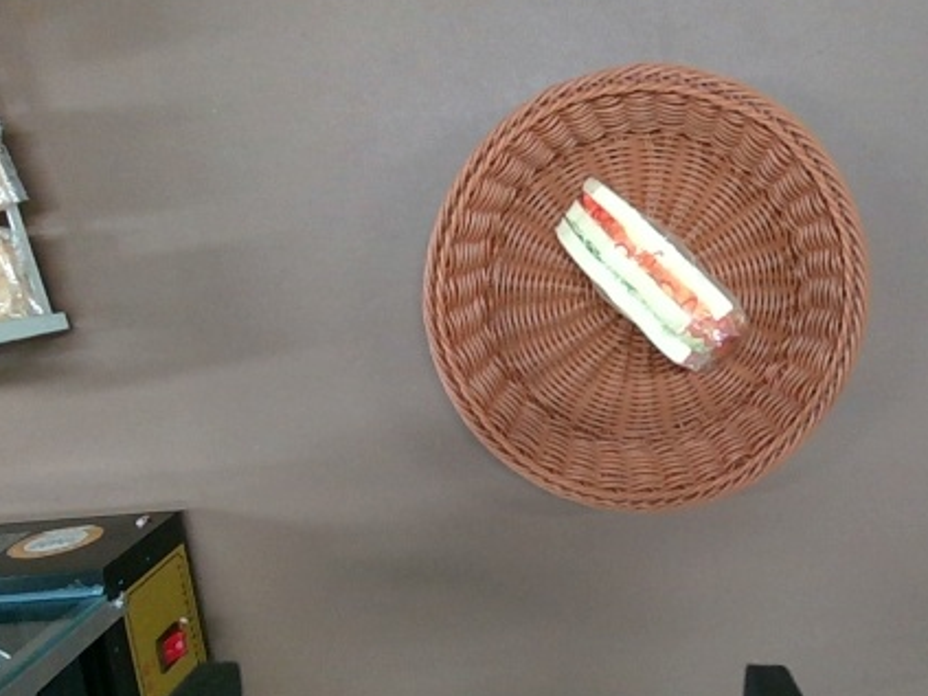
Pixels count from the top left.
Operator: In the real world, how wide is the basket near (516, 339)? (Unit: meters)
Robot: 0.290
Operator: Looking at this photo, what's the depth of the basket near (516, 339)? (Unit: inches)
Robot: 24.0
